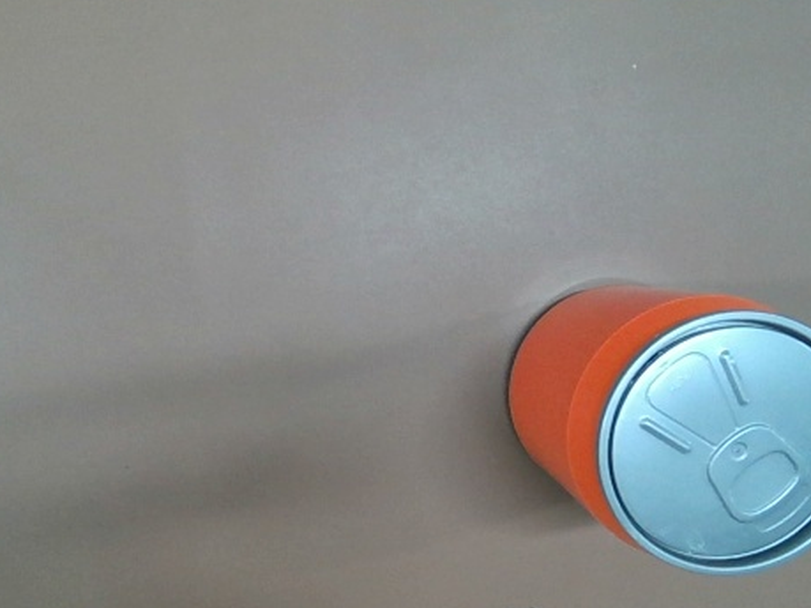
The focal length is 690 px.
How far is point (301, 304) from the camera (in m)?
0.606
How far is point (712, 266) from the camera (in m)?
0.596
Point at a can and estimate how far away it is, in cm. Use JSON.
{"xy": [695, 418], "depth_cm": 41.3}
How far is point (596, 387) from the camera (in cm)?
43.3
